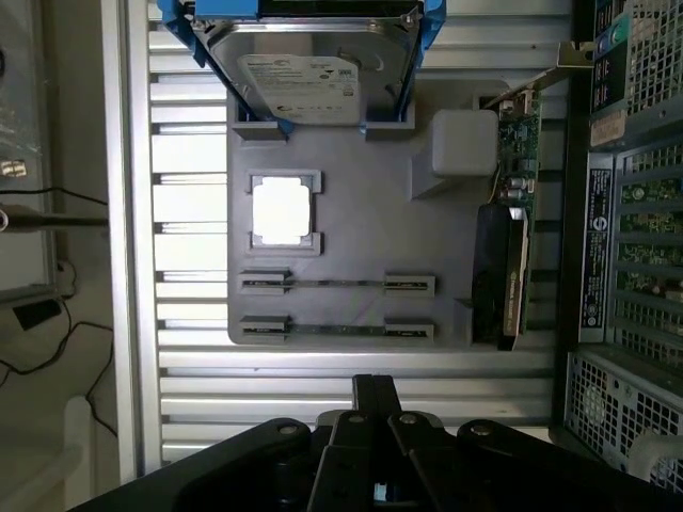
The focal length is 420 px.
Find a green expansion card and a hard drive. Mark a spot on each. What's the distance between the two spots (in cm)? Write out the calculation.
Green expansion card: pixel (512, 212), depth ≈ 25.6 cm
Hard drive: pixel (315, 69), depth ≈ 21.7 cm
Difference across the image ≈ 13.7 cm
Depth difference = 25.6 − 21.7 = 3.9 cm
Distance = √(difference across the image² + depth difference²) = √(13.7² + 3.9²) = 14.2 cm
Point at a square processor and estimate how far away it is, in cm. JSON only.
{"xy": [283, 208], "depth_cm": 31.4}
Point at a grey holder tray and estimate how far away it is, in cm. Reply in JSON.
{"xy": [352, 229], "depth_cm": 32.6}
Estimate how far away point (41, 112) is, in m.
1.09
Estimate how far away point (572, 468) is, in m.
0.09
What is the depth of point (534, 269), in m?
0.33
